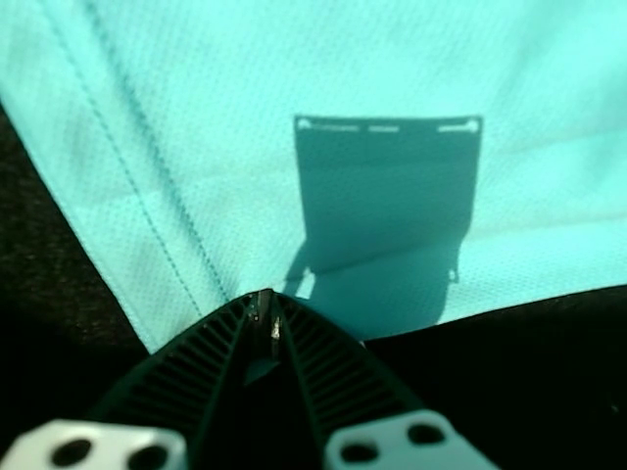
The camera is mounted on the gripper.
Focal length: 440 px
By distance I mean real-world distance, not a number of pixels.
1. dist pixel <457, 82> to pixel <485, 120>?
1.3 cm
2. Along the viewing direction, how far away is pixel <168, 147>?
10.6 cm
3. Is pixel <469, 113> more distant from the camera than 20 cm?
No
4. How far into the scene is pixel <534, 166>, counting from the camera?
12.0 cm
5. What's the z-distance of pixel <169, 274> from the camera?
11.7 cm
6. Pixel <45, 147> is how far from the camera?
10.0 cm
